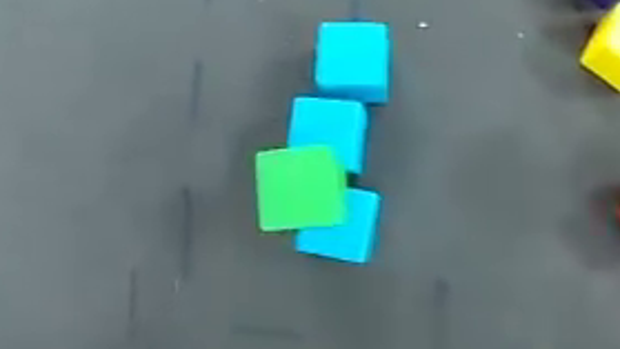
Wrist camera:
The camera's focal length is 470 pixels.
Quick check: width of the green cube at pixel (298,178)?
1.2in.
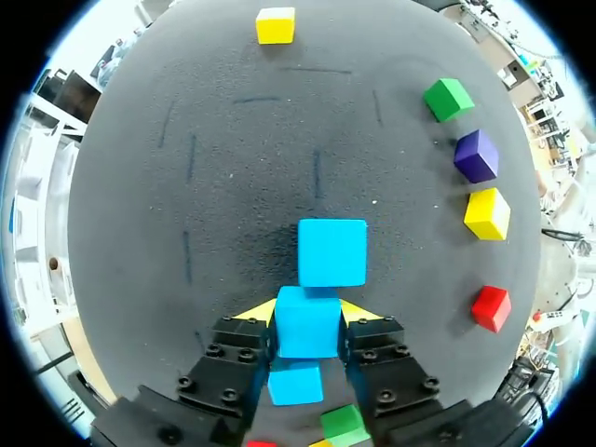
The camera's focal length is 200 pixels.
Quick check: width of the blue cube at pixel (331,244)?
1.2in.
